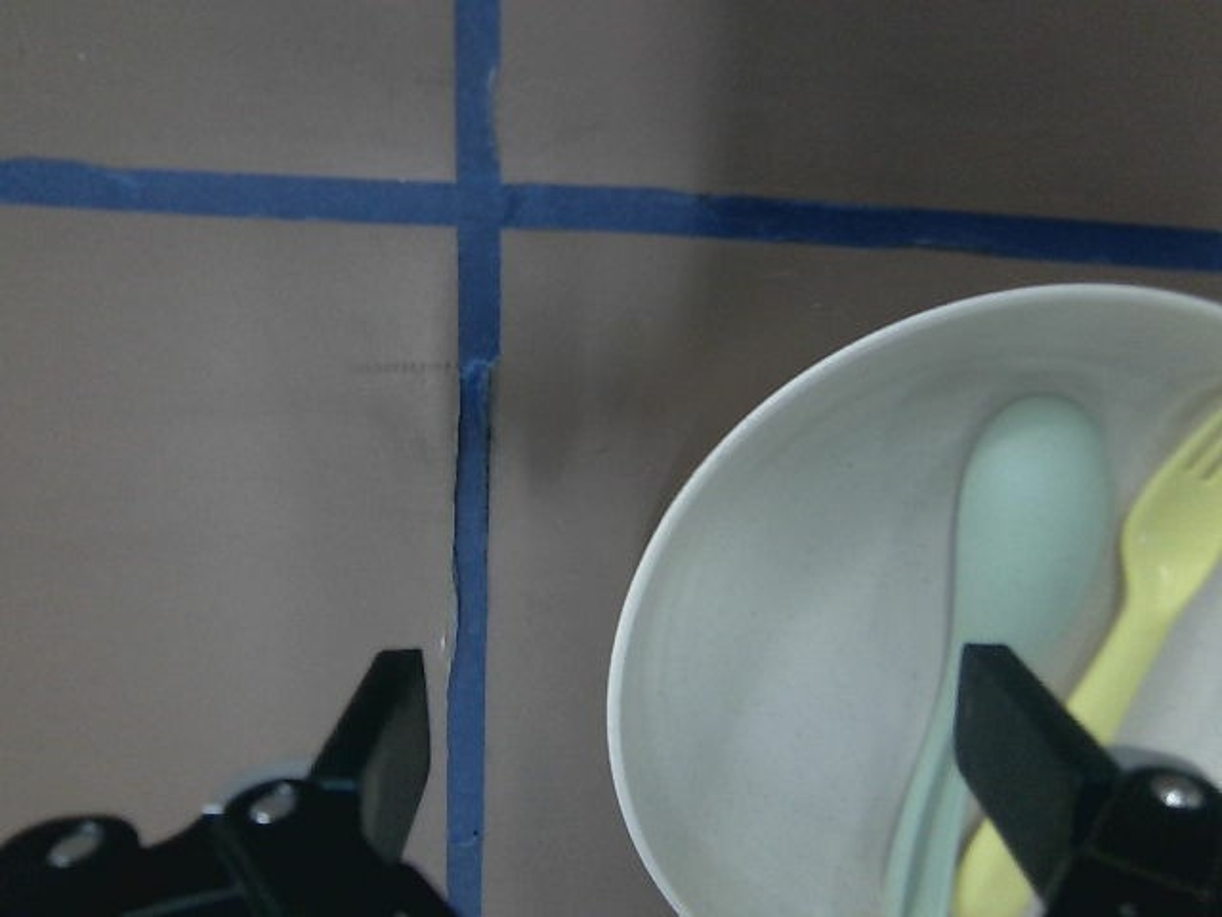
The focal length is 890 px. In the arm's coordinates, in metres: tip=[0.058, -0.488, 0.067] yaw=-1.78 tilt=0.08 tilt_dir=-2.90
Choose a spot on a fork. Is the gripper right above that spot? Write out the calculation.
Fork: at (1127, 631)
Spot straight below the gripper: (668, 534)
Gap right in the image ≈ 0.114 m
Gap up in the image ≈ -0.025 m
Image right, in the arm's axes = (cos(yaw), sin(yaw)) = (cos(-1.78), sin(-1.78)) = (-0.208, -0.978)
Image up, in the arm's axes = (-sin(yaw), cos(yaw)) = (0.978, -0.208)
Move = gap right * image right + gap up * image up = 0.114 * (-0.208, -0.978) + (-0.025) * (0.978, -0.208) = (-0.048, -0.106) m
Goal = tip + move = (0.058, -0.488) + (-0.048, -0.106) = (0.010, -0.594) m
Length of the move = sqrt((-0.048)^2 + (-0.106)^2) = 0.116 m
Lined up (within 0.02 m)? 0.116 >= 0.02, so no
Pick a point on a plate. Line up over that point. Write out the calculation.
Plate: at (764, 652)
Spot straight below the gripper: (668, 534)
Gap right in the image ≈ 0.025 m
Gap up in the image ≈ -0.036 m
Image right, in the arm's axes = (cos(yaw), sin(yaw)) = (cos(-1.78), sin(-1.78)) = (-0.208, -0.978)
Image up, in the arm's axes = (-sin(yaw), cos(yaw)) = (0.978, -0.208)
Move = gap right * image right + gap up * image up = 0.025 * (-0.208, -0.978) + (-0.036) * (0.978, -0.208) = (-0.040, -0.017) m
Goal = tip + move = (0.058, -0.488) + (-0.040, -0.017) = (0.018, -0.505) m
Length of the move = sqrt((-0.040)^2 + (-0.017)^2) = 0.043 m
Lined up before the move (within 0.02 m)? 0.043 >= 0.02, so no
